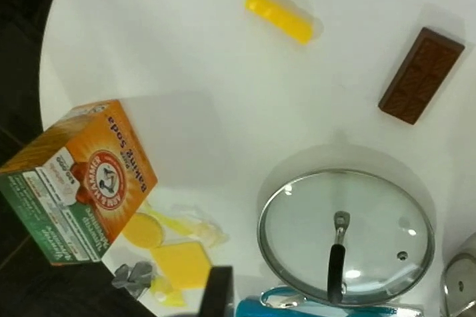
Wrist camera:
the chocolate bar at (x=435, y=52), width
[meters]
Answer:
Something like 0.03m.
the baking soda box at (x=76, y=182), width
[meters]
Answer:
Something like 0.12m.
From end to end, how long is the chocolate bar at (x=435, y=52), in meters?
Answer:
About 0.07m.
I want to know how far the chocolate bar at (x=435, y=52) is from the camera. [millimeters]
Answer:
Around 351mm.
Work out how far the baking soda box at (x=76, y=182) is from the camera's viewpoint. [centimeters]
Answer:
Approximately 37cm.
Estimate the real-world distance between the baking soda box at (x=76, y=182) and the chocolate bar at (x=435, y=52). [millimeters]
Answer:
Straight line: 281mm.
